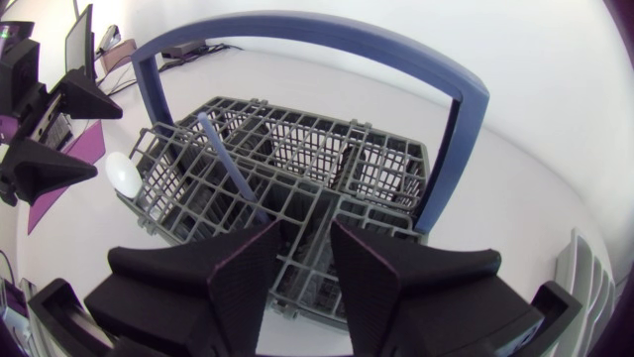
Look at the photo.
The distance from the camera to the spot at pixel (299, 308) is 0.09 m.
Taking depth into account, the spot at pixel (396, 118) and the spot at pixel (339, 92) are 0.14 m apart.
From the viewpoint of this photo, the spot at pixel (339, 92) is 0.46 m away.
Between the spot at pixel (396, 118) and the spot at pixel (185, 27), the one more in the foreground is the spot at pixel (185, 27).
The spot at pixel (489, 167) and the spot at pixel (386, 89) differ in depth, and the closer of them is the spot at pixel (489, 167).
